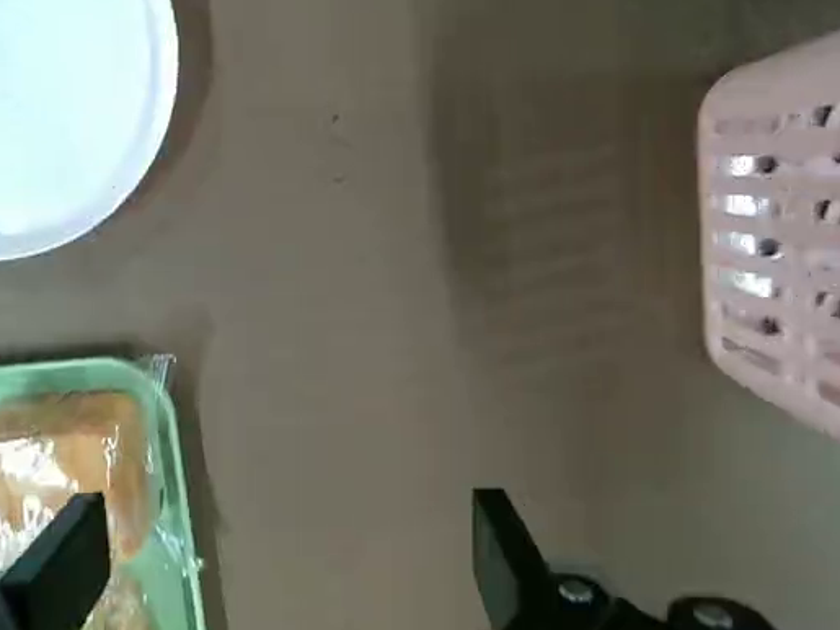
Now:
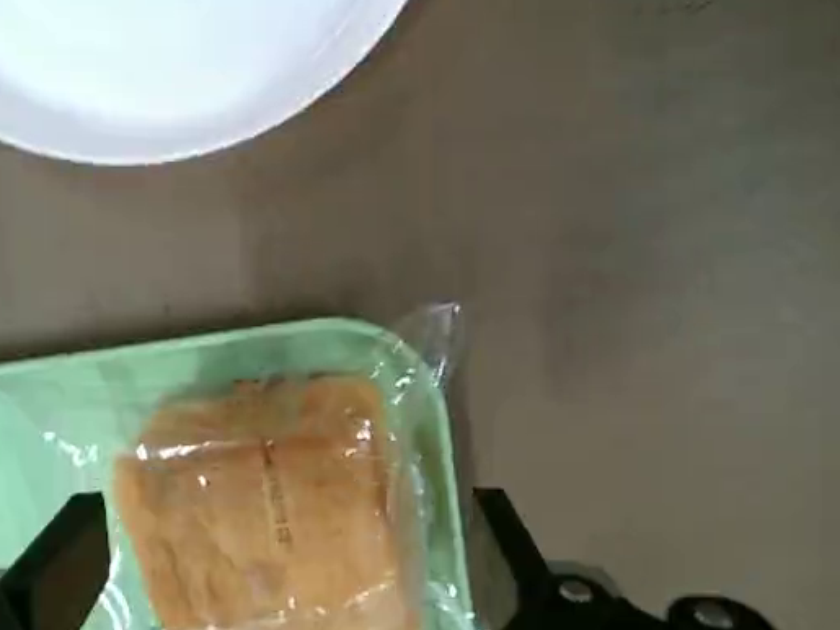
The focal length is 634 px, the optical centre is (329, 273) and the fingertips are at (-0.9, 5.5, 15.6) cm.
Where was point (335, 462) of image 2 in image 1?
[95, 446]
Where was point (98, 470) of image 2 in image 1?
out of view
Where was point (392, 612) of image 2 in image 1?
[122, 531]
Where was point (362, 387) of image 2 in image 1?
[124, 400]
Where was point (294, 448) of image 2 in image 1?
[74, 437]
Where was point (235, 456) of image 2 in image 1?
[35, 437]
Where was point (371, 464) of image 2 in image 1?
[119, 444]
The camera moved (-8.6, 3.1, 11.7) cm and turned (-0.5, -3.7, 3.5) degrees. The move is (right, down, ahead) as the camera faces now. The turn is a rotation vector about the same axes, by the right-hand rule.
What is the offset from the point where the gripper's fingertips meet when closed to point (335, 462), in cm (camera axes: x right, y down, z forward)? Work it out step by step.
Same point in image 1: (95, 446)
Lens distortion: small
Without the rotation = (95, 446) rotated by (0.5, 3.7, -3.5) degrees = (151, 449)
Parallax in x = 151 - 335 = -184 px
Pixels from centre = 151 - 329 = -178 px
Depth = (focal length × move right - pixels from centre × move ahead) / parallax = (634 × (-8.6) - (-178) × 11.7) / (-184) = (-5452.4 - (-2082.6)) / (-184) = -3369.8 / (-184) = 18.3 cm
Right of the camera = (x - centre x) × depth / focal length = (335 - 329) × 18.3 / 634 = 0.2 cm
Down from the camera = (y - centre y) × depth / focal length = (462 - 273) × 18.3 / 634 = 5.5 cm
Offset = (right, down, depth) - fingertips = (0.2, 5.5, 18.3) - (-0.9, 5.5, 15.6) = (1.1, 0.0, 2.7) cm
If I closed now, would that point be between the fingertips? no
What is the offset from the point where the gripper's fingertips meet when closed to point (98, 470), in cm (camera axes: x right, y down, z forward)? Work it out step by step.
Same point in image 1: out of view, so can't triangulate
Estimated depth ≈ 21.1 cm
Right of the camera = (x - centre x) × depth / focal length = (98 - 329) × 21.1 / 634 = -7.7 cm
Down from the camera = (y - centre y) × depth / focal length = (470 - 273) × 21.1 / 634 = 6.6 cm
Offset = (right, down, depth) - fingertips = (-7.7, 6.6, 21.1) - (-0.9, 5.5, 15.6) = (-6.8, 1.1, 5.5) cm
If I closed now, would that point be between the fingertips? no
